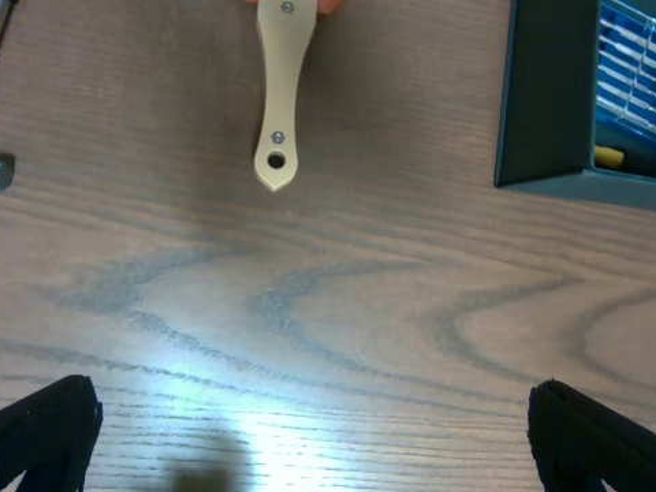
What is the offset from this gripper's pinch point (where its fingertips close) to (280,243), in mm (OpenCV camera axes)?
(-25, -35, 173)

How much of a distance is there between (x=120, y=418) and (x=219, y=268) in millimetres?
103

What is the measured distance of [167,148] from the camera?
25.6 cm

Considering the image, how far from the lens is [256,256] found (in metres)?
0.265

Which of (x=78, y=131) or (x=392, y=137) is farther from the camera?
(x=392, y=137)

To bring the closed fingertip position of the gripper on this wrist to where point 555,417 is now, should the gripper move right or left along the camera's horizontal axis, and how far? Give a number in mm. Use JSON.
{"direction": "right", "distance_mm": 48}

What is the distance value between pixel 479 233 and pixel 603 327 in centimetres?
11.3

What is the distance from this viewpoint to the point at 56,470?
81mm

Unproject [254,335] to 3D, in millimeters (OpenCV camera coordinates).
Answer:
(-44, 54, 265)

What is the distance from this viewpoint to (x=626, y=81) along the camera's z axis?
30.4 cm

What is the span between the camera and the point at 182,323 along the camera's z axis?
0.844 ft

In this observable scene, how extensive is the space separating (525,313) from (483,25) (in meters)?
0.192

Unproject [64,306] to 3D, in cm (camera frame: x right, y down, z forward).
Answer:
(-14.9, 3.4, 24.5)

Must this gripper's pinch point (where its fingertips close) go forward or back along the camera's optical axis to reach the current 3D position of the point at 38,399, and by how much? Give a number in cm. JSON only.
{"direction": "back", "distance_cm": 1.8}

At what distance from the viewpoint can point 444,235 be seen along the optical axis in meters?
0.287

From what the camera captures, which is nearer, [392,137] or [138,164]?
[138,164]

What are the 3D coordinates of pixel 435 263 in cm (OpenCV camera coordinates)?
(6.8, 1.1, 28.6)

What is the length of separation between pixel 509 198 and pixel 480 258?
45 millimetres

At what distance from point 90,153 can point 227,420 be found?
17.4 cm

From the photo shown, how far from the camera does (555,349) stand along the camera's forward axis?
30.2 centimetres

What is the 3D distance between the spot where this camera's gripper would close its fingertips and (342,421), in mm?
196

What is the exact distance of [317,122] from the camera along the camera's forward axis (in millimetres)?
272

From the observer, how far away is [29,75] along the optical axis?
242mm

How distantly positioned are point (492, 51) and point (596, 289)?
17.6 centimetres

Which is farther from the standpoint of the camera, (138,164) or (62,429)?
(138,164)
